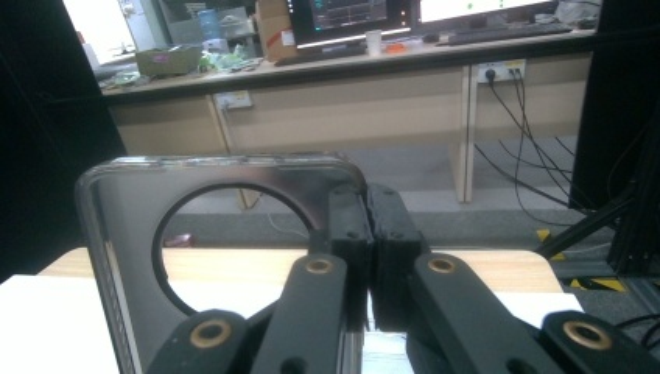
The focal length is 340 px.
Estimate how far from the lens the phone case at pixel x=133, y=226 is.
0.13 metres
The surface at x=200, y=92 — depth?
1.55 metres
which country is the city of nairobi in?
kenya
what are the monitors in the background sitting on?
the monitors are on the long desk at the back.
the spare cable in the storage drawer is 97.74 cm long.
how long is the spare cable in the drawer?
the spare cable is 97.74 cm long.
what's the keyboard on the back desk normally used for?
typing on a computer
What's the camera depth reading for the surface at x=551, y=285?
0.38 metres
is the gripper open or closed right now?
closed, or very nearly
